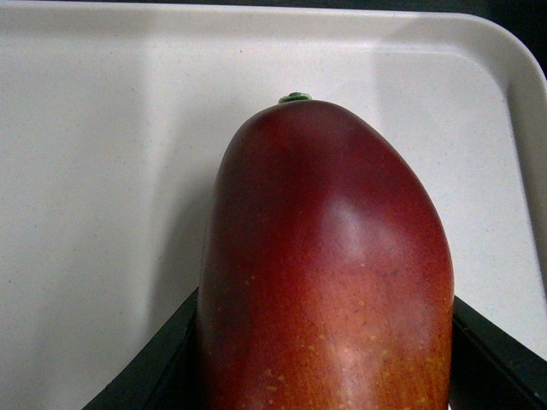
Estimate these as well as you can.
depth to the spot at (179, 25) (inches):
5
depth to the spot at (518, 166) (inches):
5
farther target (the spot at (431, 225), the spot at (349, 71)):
spot at (349, 71)
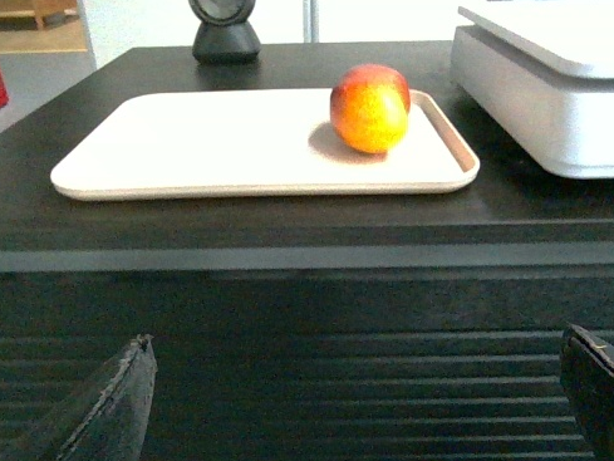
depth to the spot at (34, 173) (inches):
16
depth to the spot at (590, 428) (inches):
4
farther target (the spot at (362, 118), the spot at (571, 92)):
spot at (362, 118)
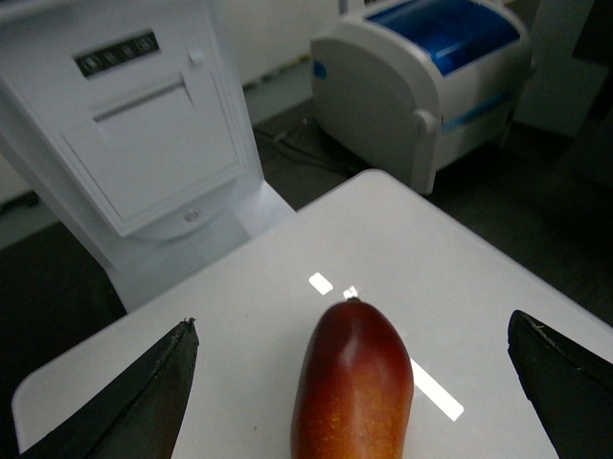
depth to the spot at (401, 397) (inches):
8
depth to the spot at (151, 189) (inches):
12
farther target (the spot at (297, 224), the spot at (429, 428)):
spot at (297, 224)
